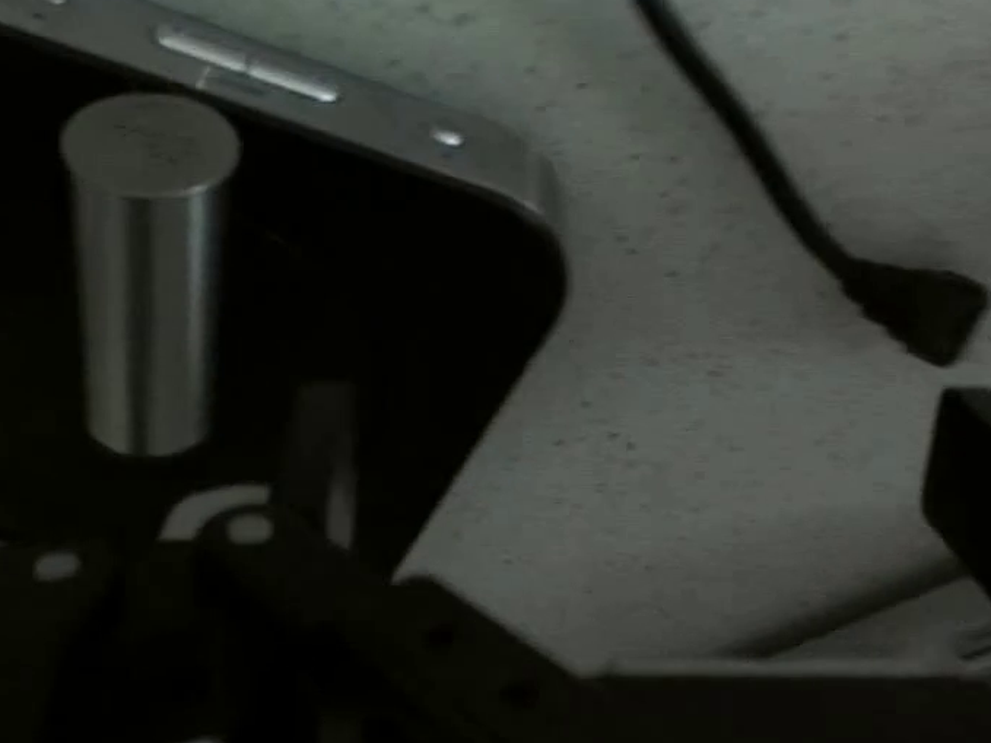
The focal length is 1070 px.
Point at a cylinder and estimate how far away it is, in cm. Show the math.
Pixel: (146, 142)
Opposite edges: (78, 274), (219, 274)
Apparent size = 219 − 78 = 141 px
True size ≈ 2.8 cm
Depth = focal length × true size ÷ apparent size = 1070 × 2.8 ÷ 141 = 21.2 cm
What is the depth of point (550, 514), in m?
0.369
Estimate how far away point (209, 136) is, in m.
0.212
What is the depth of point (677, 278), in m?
0.300
